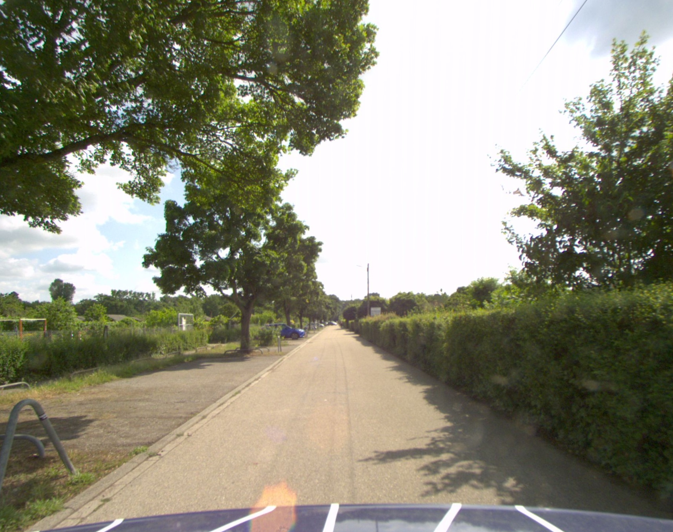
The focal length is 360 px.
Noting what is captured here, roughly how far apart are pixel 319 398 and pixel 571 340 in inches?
203

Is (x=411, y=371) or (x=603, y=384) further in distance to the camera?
(x=411, y=371)

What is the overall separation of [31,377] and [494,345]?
1276 cm

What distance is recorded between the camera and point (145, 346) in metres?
16.7

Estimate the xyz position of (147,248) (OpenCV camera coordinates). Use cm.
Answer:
(-886, -74, 1722)

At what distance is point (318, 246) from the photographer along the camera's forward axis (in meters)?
18.7

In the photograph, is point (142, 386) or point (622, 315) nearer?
point (622, 315)

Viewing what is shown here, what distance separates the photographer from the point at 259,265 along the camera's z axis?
49.5ft

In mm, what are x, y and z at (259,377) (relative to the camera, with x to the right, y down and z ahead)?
(-2350, 3413, 10584)

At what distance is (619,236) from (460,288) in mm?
36951

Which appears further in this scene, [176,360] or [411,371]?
[176,360]

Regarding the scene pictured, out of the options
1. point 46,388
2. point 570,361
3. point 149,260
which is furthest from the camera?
point 149,260

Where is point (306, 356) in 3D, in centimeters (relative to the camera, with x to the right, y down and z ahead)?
(-151, 445, 1729)

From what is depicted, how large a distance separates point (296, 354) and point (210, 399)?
10.6m

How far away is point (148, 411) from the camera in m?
6.79

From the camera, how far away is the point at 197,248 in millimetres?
15688

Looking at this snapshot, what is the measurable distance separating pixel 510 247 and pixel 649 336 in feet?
12.3

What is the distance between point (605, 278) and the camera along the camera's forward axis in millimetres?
6051

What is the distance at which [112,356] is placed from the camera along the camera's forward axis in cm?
1429

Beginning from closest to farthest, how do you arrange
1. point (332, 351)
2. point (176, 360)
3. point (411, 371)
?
point (411, 371)
point (176, 360)
point (332, 351)

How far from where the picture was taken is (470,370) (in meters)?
7.00

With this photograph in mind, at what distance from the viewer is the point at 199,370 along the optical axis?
41.2 ft

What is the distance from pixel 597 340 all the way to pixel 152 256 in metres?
17.9
